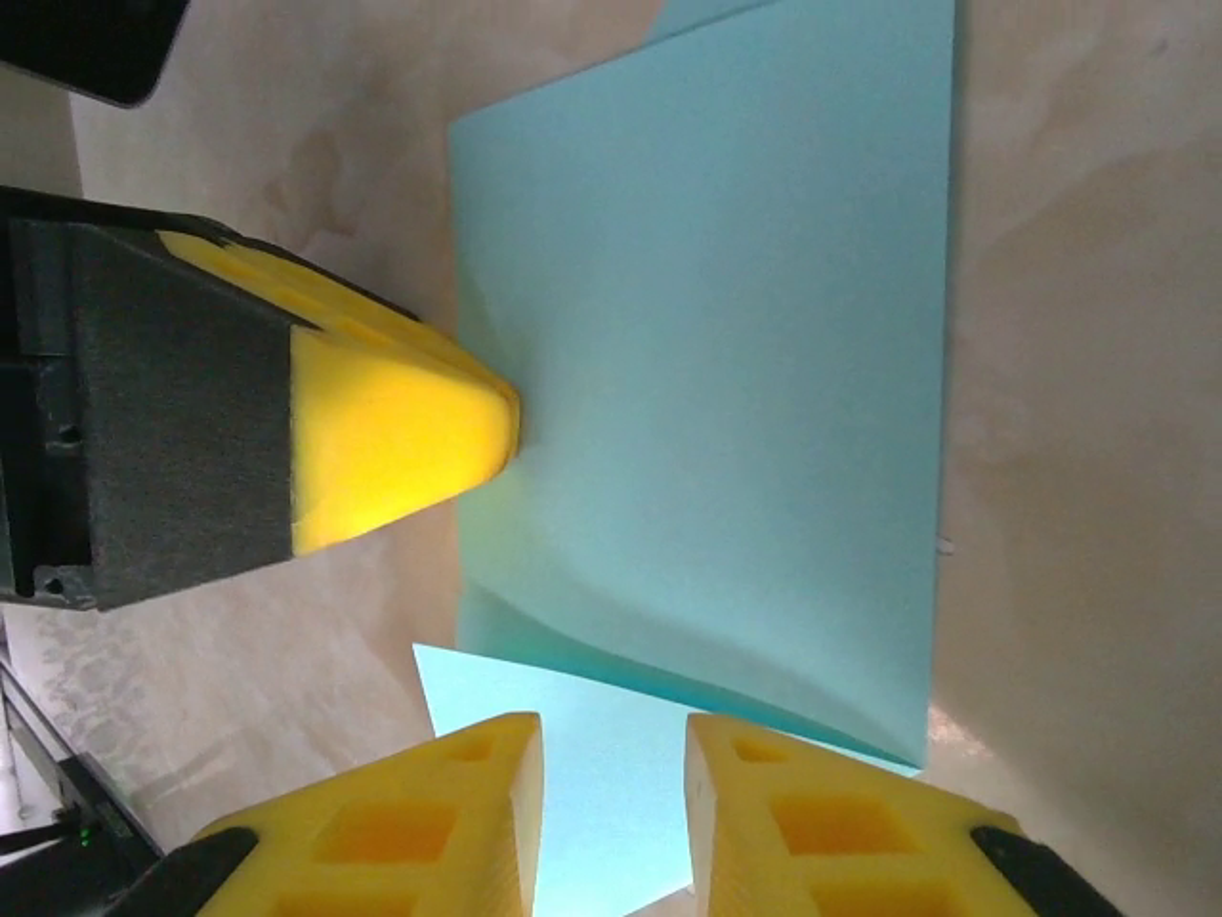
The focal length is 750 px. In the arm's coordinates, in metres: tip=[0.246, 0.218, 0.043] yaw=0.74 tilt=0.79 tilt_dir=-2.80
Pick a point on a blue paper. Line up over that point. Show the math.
Blue paper: at (701, 220)
Where the gripper would land: (761, 663)
Error right in the image ~ -0.012 m
Error up in the image ~ 0.068 m
Image right, in the arm's axes = (cos(yaw), sin(yaw)) = (cos(0.74), sin(0.74)) = (0.738, 0.674)
Image up, in the arm's axes = (-sin(yaw), cos(yaw)) = (-0.674, 0.738)
Move = error right * image right + error up * image up = -0.012 * (0.738, 0.674) + 0.068 * (-0.674, 0.738) = (-0.055, 0.042) m
New position = tip + move = (0.246, 0.218) + (-0.055, 0.042) = (0.191, 0.260) m
Distance to move = sqrt((-0.055)**2 + 0.042**2) = 0.069 m
Lined up before the move (within 0.02 m)? 0.069 >= 0.02, so no
